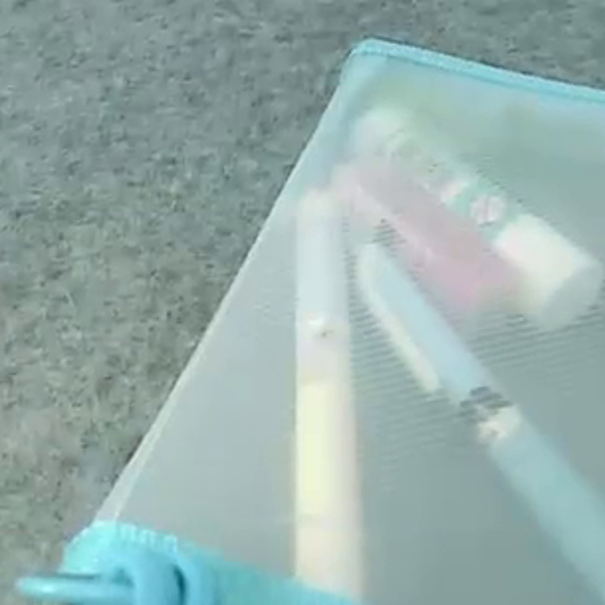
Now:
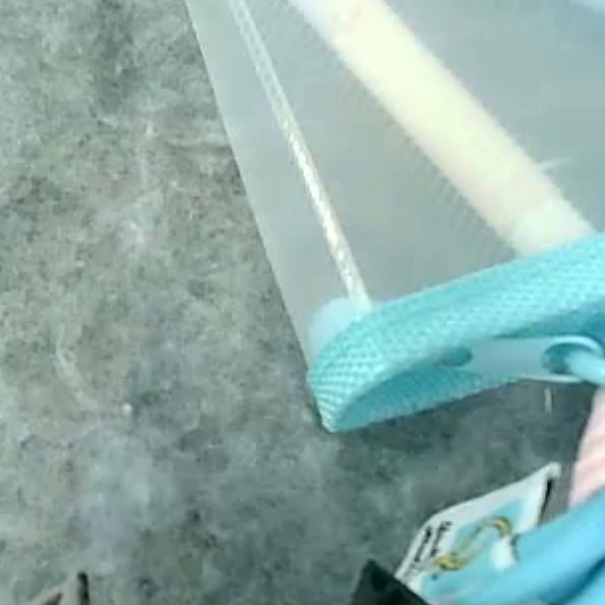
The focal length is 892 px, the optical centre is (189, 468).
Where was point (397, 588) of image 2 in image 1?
on the gripper
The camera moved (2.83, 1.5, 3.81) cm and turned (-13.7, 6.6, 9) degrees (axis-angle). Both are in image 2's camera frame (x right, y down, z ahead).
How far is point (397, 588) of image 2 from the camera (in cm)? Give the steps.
Match in image 1: it moves with the camera, so can't triangulate
Estimated depth ≈ 12.1 cm
